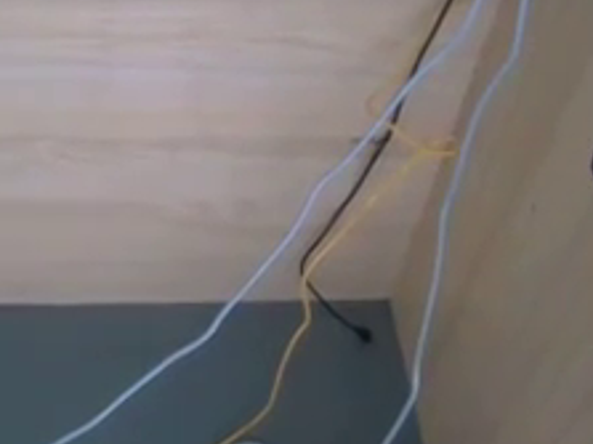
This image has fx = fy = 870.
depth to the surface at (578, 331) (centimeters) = 81.1
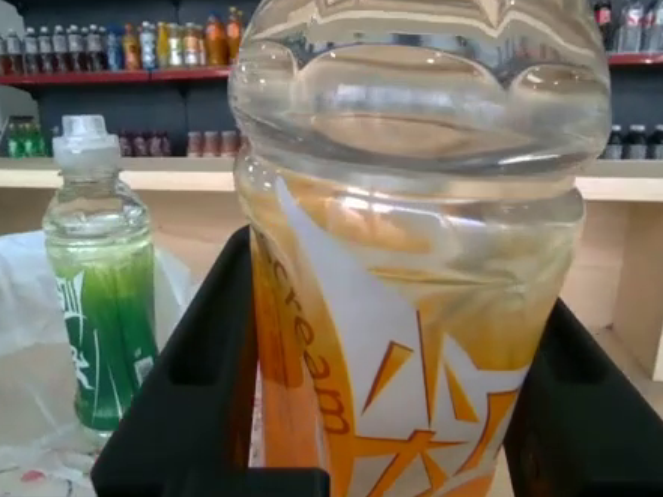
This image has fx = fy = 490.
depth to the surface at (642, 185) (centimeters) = 38.8
